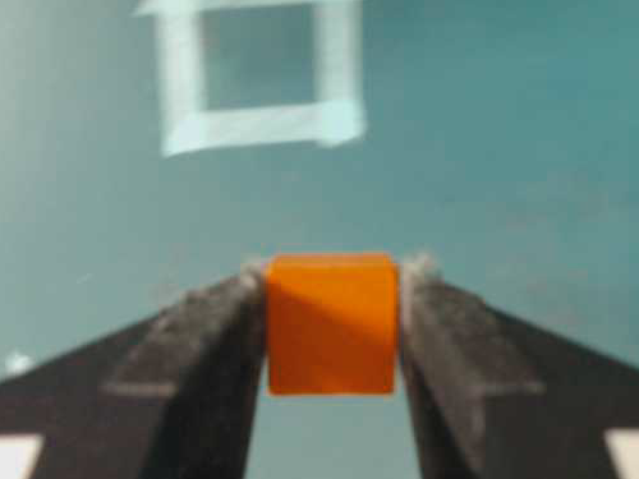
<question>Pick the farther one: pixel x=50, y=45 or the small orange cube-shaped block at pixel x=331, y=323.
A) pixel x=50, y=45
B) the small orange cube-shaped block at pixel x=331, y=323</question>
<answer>A)</answer>
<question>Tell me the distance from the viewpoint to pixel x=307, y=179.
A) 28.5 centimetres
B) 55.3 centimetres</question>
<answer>A)</answer>
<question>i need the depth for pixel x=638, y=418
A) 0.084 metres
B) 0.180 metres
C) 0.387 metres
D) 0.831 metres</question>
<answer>A)</answer>
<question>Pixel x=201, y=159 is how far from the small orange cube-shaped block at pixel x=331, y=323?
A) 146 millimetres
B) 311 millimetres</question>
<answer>A)</answer>
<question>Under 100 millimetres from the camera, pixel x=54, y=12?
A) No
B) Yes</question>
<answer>A)</answer>
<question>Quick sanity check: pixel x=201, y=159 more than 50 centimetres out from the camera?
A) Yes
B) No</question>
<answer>B)</answer>
